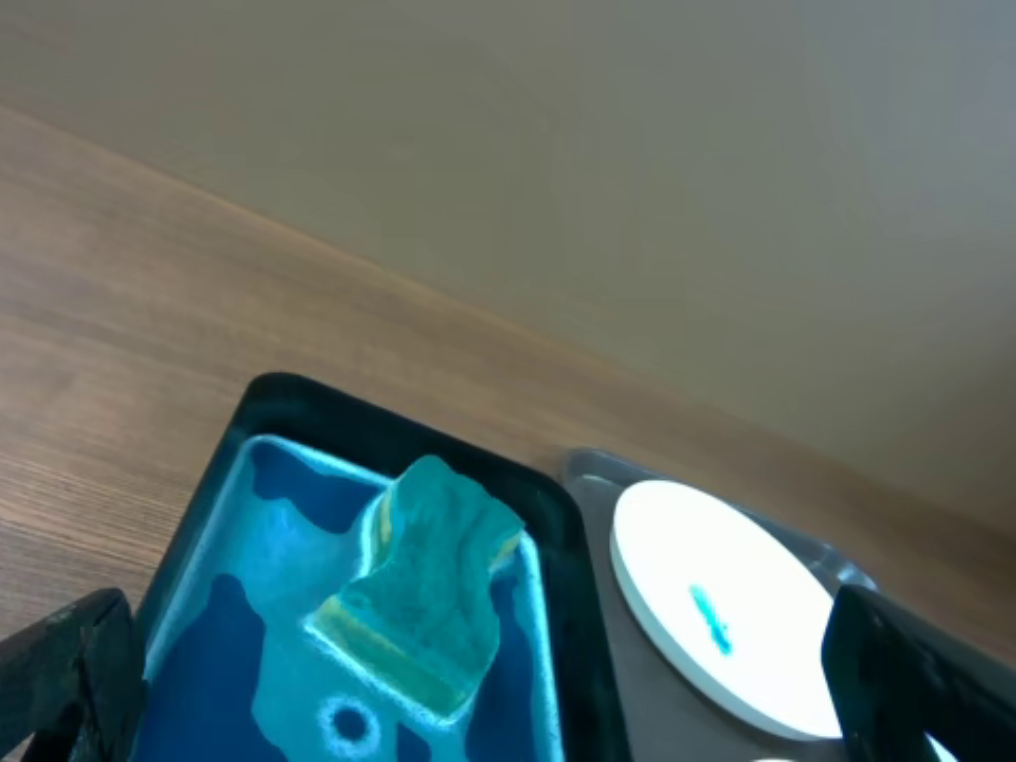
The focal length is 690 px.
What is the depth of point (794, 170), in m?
0.59
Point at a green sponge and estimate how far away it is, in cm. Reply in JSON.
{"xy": [409, 617], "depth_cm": 28.4}
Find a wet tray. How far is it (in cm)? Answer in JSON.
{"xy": [259, 697], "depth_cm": 24.6}
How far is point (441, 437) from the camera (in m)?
0.37
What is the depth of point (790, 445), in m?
0.75
